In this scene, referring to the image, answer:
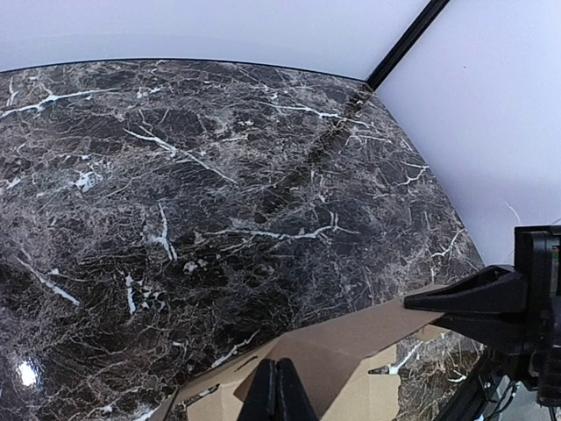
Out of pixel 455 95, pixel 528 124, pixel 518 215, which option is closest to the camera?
pixel 528 124

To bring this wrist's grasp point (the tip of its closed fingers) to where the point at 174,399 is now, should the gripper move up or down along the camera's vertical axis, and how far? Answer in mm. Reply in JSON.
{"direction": "down", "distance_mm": 117}

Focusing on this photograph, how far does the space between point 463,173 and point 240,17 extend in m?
0.623

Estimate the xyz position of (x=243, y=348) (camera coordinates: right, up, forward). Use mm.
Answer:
(-30, -139, 284)

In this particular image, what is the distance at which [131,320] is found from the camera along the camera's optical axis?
25.2 centimetres

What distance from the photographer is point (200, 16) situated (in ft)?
1.450

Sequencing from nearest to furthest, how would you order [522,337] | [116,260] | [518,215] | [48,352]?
[522,337] → [48,352] → [116,260] → [518,215]

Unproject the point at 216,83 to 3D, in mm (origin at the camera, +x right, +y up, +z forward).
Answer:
(-97, 220, 480)

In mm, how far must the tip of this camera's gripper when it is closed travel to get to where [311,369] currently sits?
23

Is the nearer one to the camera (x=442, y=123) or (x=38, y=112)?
(x=38, y=112)

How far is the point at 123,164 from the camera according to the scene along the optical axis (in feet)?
1.086

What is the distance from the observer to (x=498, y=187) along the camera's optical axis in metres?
0.578

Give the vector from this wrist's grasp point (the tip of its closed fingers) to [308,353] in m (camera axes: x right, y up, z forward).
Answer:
(0.012, -0.006, 0.025)

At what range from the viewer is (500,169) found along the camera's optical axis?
0.565 metres

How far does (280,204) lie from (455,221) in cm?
44.6

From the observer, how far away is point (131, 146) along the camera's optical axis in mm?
348

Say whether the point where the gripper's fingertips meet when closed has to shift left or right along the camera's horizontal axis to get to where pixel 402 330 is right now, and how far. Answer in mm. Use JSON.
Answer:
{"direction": "right", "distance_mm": 61}

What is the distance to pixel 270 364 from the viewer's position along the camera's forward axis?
0.280 ft

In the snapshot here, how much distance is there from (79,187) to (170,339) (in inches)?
7.71

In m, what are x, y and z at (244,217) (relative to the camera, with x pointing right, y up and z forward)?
(-0.036, -0.006, 0.368)

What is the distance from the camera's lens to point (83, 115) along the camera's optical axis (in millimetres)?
338

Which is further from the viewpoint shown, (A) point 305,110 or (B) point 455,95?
(B) point 455,95

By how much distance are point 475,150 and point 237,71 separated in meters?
0.580

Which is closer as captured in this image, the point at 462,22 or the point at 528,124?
the point at 528,124

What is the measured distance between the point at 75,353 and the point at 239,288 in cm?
18.4

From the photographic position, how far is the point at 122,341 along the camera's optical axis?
23.8 centimetres

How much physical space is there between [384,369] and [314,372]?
29.5 cm
